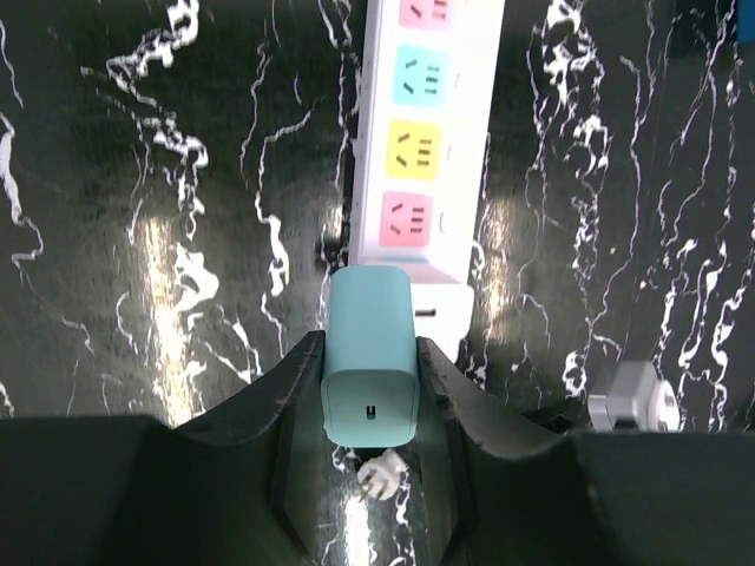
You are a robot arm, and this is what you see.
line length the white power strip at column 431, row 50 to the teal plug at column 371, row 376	22.0 cm
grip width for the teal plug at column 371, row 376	2.5 cm
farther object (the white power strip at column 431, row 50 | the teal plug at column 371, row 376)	The white power strip
